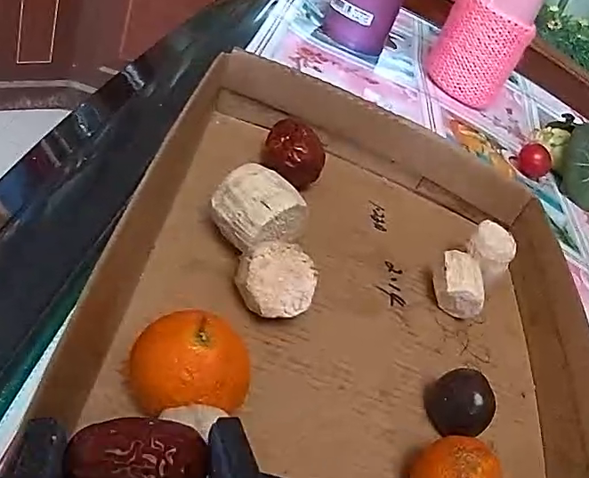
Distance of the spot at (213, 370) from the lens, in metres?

Around 0.145 metres.

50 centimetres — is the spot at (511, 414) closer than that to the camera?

yes

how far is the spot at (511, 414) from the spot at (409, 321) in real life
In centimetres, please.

approx 6.4 centimetres

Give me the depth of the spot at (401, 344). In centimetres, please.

22.2 centimetres from the camera.

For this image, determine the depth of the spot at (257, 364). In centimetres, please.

Its depth is about 18.6 centimetres.

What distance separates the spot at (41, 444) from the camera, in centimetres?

9.5 centimetres, roughly.

